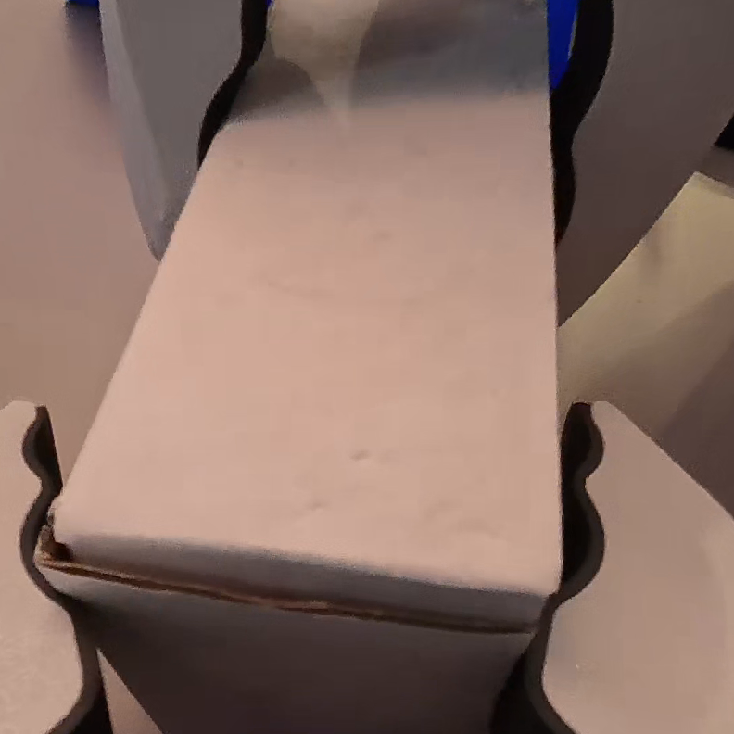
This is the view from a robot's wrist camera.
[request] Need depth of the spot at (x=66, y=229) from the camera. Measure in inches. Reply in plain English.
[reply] From the viewpoint of this photo, the spot at (x=66, y=229) is 10.6 inches away.
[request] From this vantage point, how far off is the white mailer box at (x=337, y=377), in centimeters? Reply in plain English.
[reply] In this image, the depth of the white mailer box at (x=337, y=377) is roughly 8.6 centimeters.
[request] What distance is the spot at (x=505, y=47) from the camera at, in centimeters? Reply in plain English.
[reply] Measured from the camera, the spot at (x=505, y=47) is 13.7 centimeters away.
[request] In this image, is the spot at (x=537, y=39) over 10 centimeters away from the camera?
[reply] Yes
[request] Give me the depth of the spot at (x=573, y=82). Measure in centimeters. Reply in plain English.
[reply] The distance between the lens and the spot at (x=573, y=82) is 13.2 centimeters.
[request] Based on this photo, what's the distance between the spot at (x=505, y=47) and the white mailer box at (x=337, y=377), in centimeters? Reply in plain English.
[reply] The direct distance between the spot at (x=505, y=47) and the white mailer box at (x=337, y=377) works out to 7.9 centimeters.
